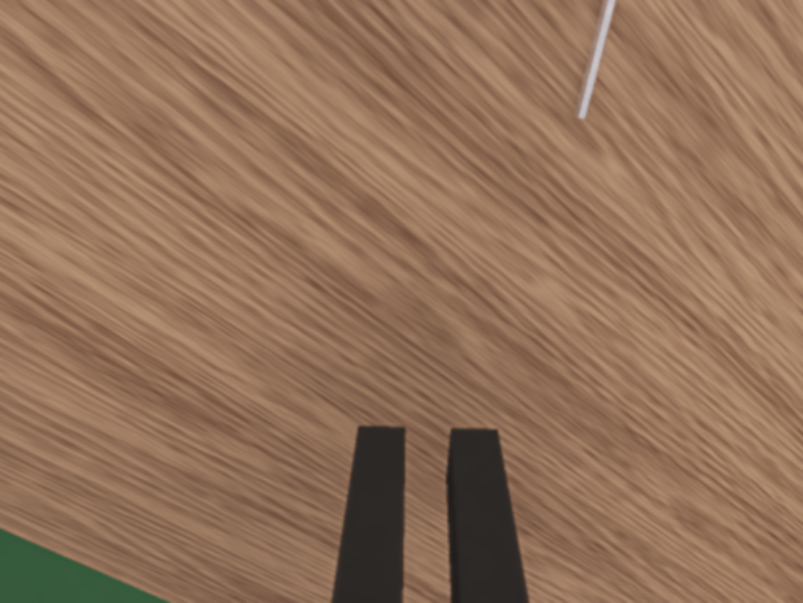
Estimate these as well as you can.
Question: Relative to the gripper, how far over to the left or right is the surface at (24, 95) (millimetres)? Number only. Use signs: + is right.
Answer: -101

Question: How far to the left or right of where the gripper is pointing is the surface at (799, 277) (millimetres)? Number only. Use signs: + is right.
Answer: 113

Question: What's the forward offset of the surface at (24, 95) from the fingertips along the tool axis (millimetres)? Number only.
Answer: 99

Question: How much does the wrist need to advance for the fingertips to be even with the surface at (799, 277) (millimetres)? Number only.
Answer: 98

